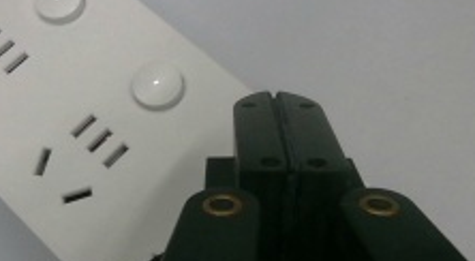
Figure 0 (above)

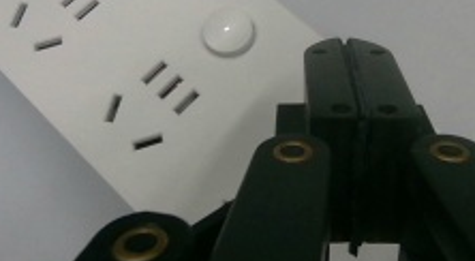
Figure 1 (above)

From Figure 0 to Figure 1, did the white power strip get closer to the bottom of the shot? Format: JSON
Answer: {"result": "no"}
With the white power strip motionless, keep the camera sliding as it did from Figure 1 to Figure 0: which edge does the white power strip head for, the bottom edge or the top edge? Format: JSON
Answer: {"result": "the bottom edge"}
